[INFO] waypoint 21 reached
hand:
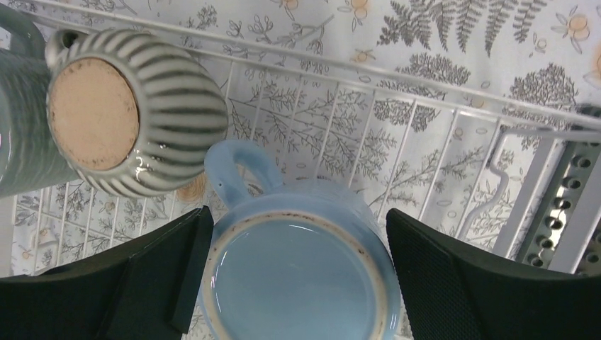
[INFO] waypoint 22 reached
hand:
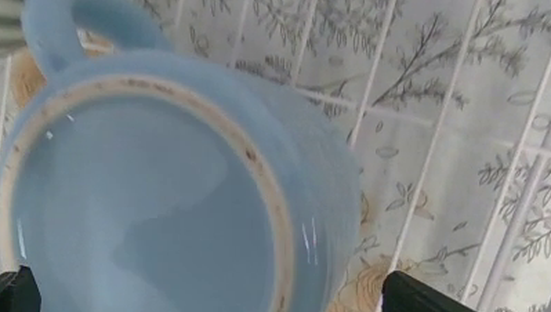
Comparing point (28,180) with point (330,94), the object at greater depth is point (330,94).
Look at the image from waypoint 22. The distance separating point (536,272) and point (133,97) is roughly 18.4 centimeters.
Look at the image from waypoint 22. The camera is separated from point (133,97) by 14.4 centimeters.
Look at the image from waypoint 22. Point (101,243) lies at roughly 15.3 centimeters from the camera.
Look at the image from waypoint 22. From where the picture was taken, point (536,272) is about 24.7 centimeters away.
